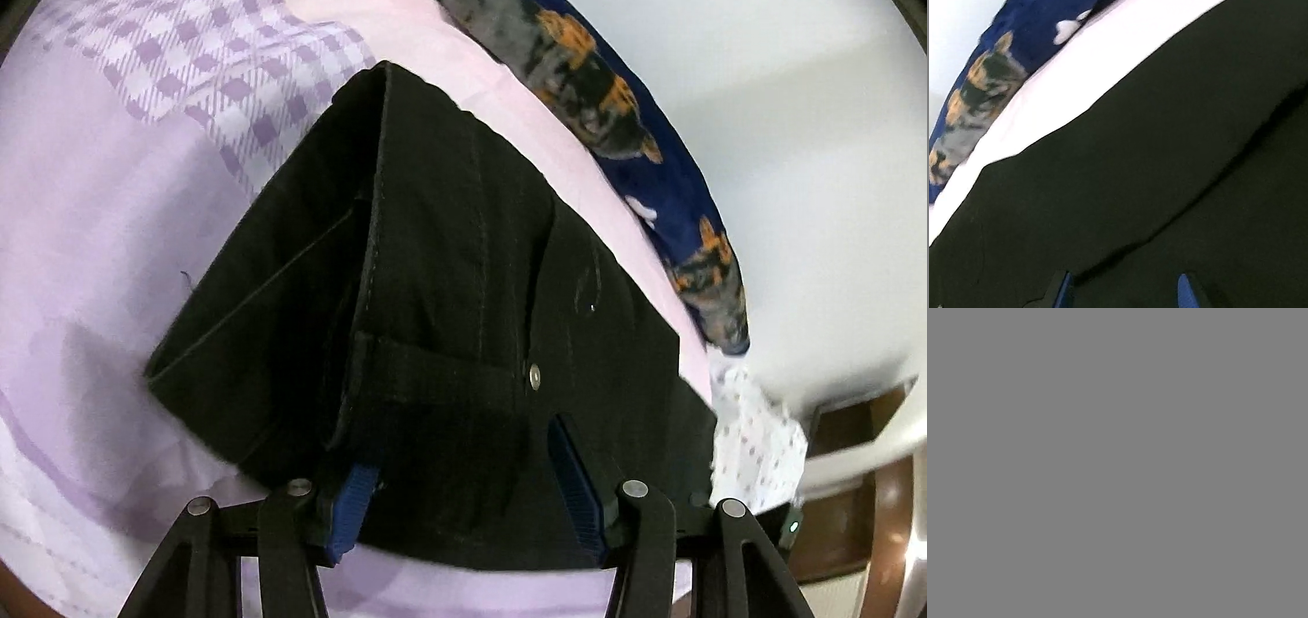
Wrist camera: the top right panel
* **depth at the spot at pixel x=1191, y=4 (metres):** 0.25
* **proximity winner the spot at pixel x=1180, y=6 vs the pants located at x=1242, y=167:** pants located at x=1242, y=167
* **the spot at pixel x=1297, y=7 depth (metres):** 0.15
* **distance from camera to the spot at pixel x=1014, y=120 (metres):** 0.43
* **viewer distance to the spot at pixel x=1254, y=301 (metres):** 0.10
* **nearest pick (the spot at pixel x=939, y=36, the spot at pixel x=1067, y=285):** spot at pixel x=1067, y=285
